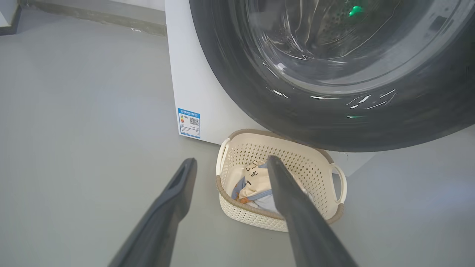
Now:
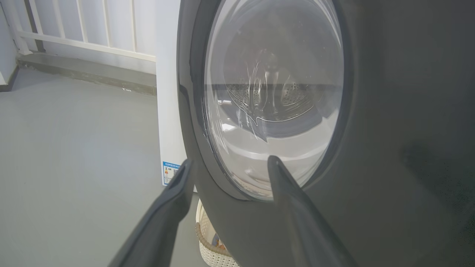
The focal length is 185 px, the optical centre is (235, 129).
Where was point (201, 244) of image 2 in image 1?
[221, 197]
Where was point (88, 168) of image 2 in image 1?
[102, 114]
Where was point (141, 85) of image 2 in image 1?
[151, 24]
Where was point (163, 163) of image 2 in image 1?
[178, 110]
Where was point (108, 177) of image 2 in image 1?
[123, 124]
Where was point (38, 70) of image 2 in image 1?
[41, 10]
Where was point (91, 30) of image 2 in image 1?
out of view
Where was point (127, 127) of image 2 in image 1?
[138, 72]
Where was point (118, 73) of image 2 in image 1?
[124, 10]
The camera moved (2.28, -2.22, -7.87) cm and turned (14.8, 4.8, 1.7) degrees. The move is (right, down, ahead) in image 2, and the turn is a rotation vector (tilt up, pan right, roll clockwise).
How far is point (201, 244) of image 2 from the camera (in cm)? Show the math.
Match in image 1: (221, 197)
Lens distortion: small
Without the rotation = (221, 197) rotated by (-14.8, -4.8, -1.7) degrees = (205, 260)
Disparity in y = 260 - 244 = 16 px
Pixels from centre = 260 - 129 = 131 px
Depth = (focal length * move down - pixels from centre * move ahead) / disparity = (185 * (-2.22) - 131 * (-7.87)) / 16 = (-410.7 - (-1030.97)) / 16 = 620.27 / 16 = 38.8 cm
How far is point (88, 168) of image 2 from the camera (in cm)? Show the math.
Match in image 1: (102, 114)
Lens distortion: small
Without the rotation = (102, 114) rotated by (-14.8, -4.8, -1.7) degrees = (75, 167)
Disparity in x = 75 - 88 = -13 px
Pixels from centre = 75 - 235 = -160 px
Depth = (focal length * move right - pixels from centre * move ahead) / disparity = (185 * 2.28 - (-160) * (-7.87)) / (-13) = (421.8 - 1259.2) / (-13) = -837.4 / (-13) = 64.4 cm
